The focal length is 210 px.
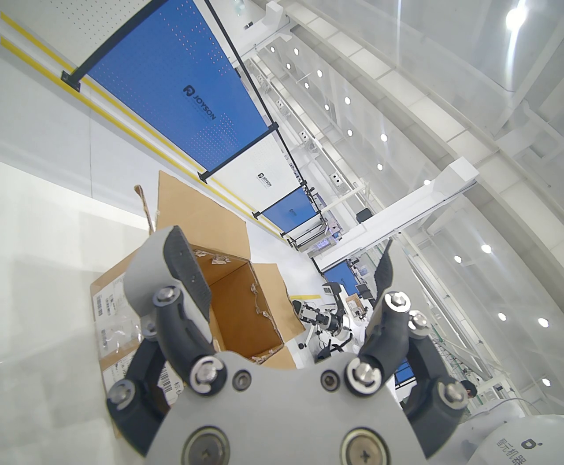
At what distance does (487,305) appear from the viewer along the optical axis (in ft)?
17.432

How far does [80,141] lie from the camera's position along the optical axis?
1276mm

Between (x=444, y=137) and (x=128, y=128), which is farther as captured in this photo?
(x=444, y=137)

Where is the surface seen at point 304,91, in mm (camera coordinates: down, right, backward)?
(-4751, 644, -6931)

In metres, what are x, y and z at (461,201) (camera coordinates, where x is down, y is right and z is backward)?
(-0.765, 4.243, -4.886)

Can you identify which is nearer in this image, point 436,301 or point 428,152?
point 428,152

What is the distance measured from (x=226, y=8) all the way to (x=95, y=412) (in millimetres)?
8111

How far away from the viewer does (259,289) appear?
501mm

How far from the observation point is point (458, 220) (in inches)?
206.14

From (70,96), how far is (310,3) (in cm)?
774.8

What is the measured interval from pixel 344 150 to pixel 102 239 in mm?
7451

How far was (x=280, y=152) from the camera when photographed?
2807mm

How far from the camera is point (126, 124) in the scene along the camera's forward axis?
1.713 meters

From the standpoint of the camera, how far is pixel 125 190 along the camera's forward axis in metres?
1.416

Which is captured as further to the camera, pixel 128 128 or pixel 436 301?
pixel 436 301

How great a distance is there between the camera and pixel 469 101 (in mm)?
4101

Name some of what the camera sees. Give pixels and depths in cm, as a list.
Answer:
- box (229,300): 51.7 cm

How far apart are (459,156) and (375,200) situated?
255.4 cm
